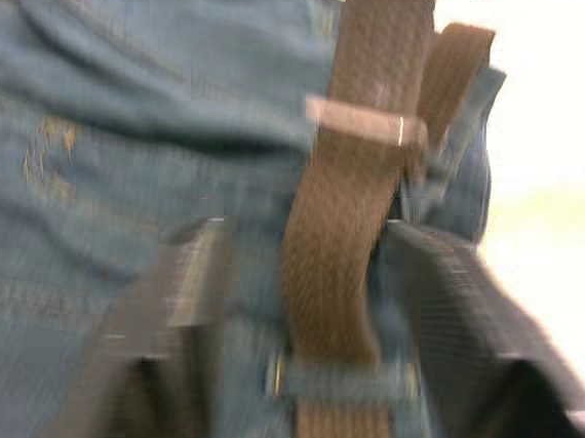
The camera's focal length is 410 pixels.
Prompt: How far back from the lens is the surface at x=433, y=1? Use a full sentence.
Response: In this image, the depth of the surface at x=433, y=1 is roughly 120 mm.

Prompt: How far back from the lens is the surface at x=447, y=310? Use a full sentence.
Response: In this image, the depth of the surface at x=447, y=310 is roughly 69 mm.

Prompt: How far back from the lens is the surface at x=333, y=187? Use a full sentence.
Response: In this image, the depth of the surface at x=333, y=187 is roughly 126 mm.

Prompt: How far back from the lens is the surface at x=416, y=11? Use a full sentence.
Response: In this image, the depth of the surface at x=416, y=11 is roughly 118 mm.

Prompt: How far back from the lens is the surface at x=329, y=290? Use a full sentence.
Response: In this image, the depth of the surface at x=329, y=290 is roughly 128 mm.

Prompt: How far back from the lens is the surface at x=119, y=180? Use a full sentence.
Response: In this image, the depth of the surface at x=119, y=180 is roughly 192 mm.

